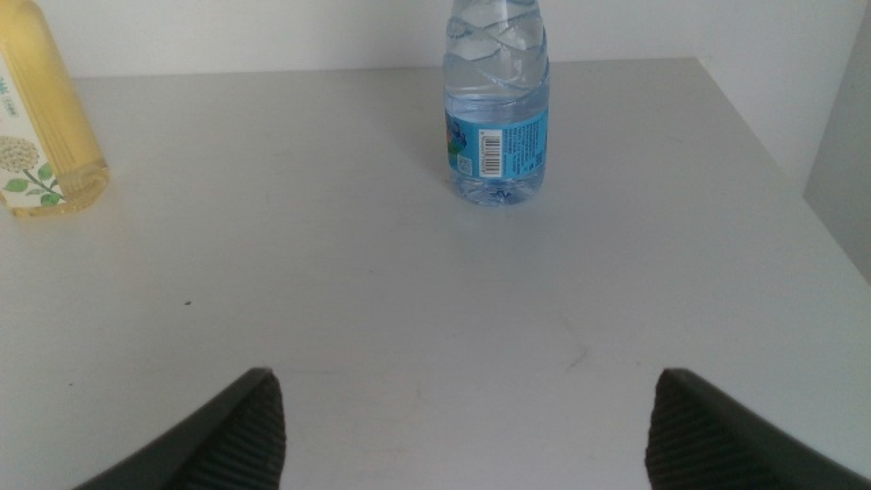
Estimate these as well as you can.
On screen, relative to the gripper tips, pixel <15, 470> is lower.
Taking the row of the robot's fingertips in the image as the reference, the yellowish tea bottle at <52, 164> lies above it.
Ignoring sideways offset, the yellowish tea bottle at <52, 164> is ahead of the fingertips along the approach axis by 30 centimetres.
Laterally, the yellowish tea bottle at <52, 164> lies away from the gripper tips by 26 centimetres to the left.
